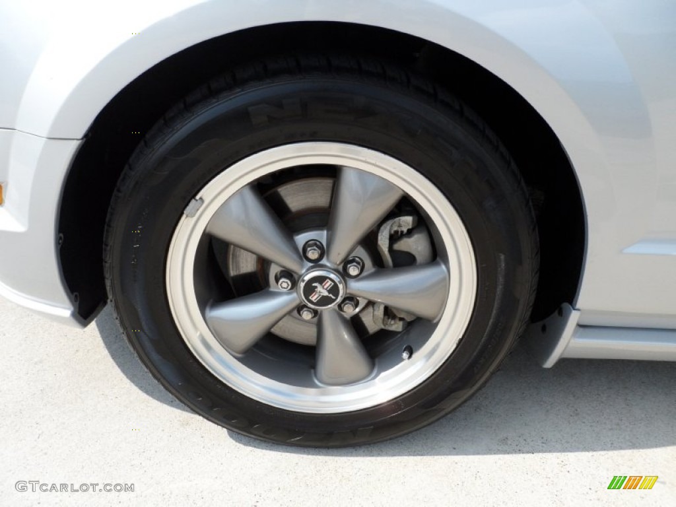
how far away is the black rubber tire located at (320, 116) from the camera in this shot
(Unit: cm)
134.1cm or so.
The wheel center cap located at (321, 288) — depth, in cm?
It's roughly 149.8cm from the lens.
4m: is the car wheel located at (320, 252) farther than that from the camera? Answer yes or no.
no
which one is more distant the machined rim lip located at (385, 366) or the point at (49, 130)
The machined rim lip located at (385, 366) lies farther out.
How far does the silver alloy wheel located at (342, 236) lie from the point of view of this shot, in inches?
That's 57.7in.
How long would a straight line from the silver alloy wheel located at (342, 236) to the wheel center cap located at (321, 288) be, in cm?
That's roughly 9.6cm.
